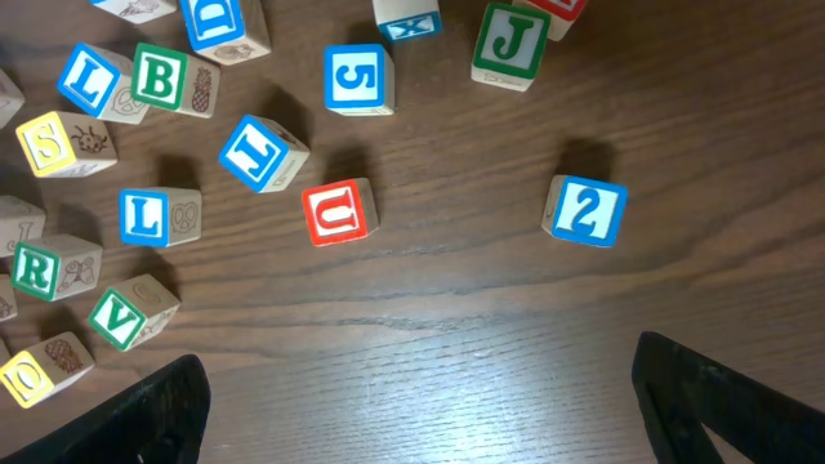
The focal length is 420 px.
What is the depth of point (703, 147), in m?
0.212
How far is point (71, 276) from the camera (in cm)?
25.2
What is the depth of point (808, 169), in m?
0.206
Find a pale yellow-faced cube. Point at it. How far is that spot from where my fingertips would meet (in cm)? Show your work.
Where the fingertips would meet: pixel (407, 383), depth ≈ 9.5 cm
Pale yellow-faced cube: pixel (67, 143), depth ≈ 23.0 cm
Ahead = object depth - fingertip depth = 23.0 - 9.5 = 13.5 cm
Right of the fingertips ≈ -18.9 cm
Down from the fingertips ≈ -8.3 cm
Total distance = sqrt(ahead^2 + right^2 + down^2) = sqrt(13.5^2 + (-18.9)^2 + (-8.3)^2) = 24.7 cm
